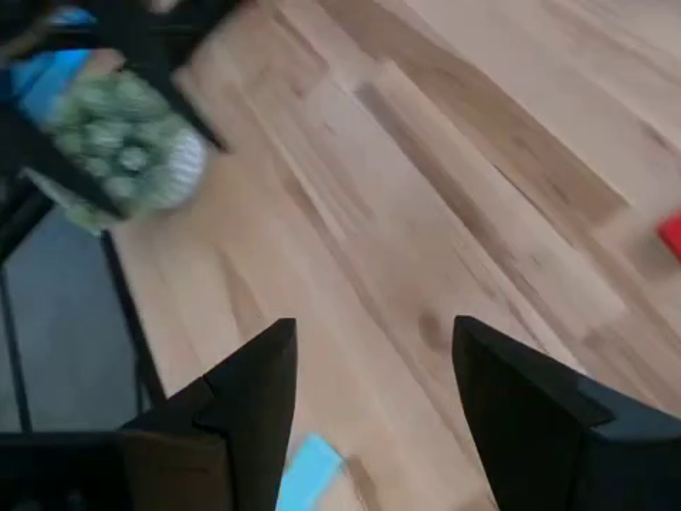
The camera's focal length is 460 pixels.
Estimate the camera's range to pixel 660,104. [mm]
Looks like 303 millimeters.
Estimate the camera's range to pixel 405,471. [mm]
Looks like 321 millimeters.
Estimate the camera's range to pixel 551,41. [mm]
Looks like 347 millimeters.
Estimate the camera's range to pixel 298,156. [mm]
Looks like 436 millimeters.
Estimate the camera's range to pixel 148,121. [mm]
Looks like 402 millimeters.
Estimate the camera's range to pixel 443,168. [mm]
Looks like 364 millimeters.
